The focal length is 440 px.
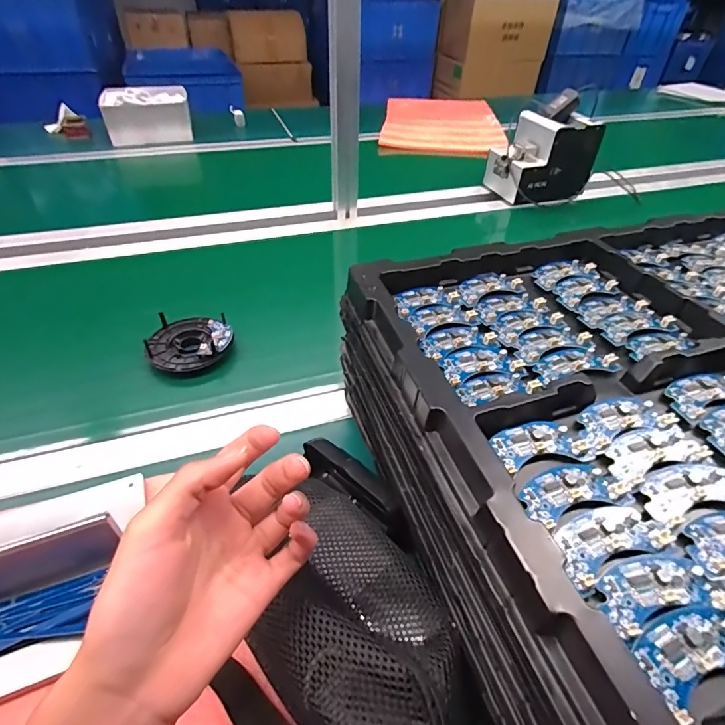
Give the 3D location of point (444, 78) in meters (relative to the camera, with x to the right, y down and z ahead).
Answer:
(0.460, -1.594, 2.464)

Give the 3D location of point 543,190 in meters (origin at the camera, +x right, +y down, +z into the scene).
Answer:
(0.366, -0.347, 0.889)

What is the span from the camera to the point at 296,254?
82.2 cm

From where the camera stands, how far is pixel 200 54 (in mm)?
2270

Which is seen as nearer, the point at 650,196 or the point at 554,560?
the point at 554,560

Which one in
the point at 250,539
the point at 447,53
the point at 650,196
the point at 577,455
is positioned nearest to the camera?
the point at 250,539

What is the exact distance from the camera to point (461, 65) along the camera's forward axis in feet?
7.759

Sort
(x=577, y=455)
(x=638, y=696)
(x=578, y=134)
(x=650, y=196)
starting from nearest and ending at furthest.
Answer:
(x=638, y=696), (x=577, y=455), (x=578, y=134), (x=650, y=196)

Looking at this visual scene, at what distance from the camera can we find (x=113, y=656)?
0.166m

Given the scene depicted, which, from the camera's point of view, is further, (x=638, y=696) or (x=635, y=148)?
(x=635, y=148)

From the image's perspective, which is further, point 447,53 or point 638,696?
point 447,53

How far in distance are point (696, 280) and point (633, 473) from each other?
25.9 centimetres

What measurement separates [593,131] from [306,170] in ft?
2.441

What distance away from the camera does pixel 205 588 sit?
207mm

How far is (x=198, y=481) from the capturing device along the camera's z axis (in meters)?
0.196

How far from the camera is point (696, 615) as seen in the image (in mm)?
201

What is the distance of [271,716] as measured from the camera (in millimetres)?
278

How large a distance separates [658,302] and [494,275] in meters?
0.137

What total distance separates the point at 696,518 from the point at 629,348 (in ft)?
0.470

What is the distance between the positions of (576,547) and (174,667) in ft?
0.632

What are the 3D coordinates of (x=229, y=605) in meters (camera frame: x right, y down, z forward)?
(-0.063, 0.114, 0.207)

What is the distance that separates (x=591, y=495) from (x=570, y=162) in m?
0.826

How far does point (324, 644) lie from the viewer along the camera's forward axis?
0.802 ft
